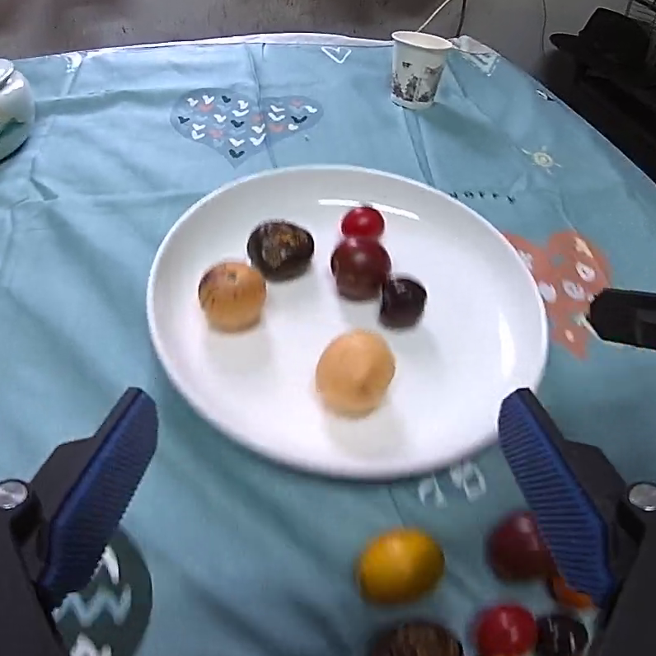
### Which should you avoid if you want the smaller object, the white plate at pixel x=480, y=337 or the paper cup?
The white plate.

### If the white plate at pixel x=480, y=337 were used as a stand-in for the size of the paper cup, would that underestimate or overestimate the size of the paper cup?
Overestimate.

